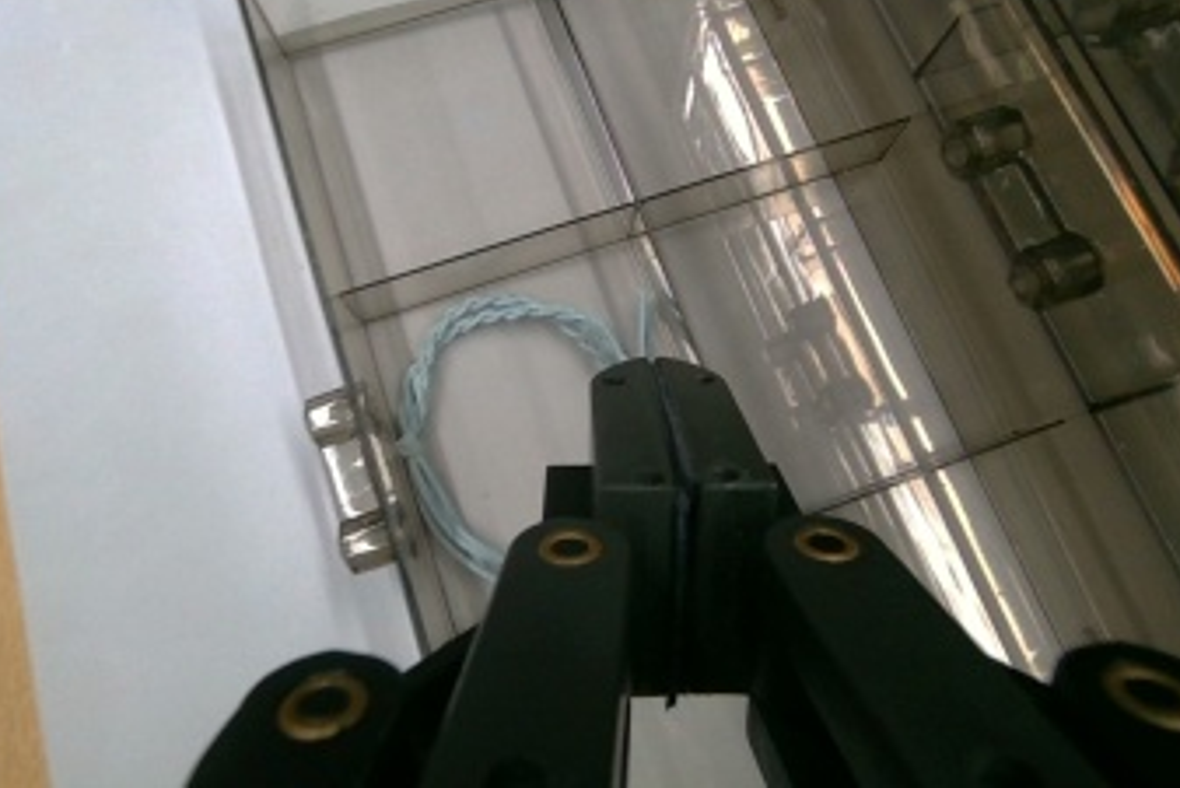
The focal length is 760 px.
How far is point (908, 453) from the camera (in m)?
0.170
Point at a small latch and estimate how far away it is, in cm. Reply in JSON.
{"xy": [344, 432], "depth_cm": 14.6}
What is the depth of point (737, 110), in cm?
19.0
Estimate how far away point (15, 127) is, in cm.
17.7
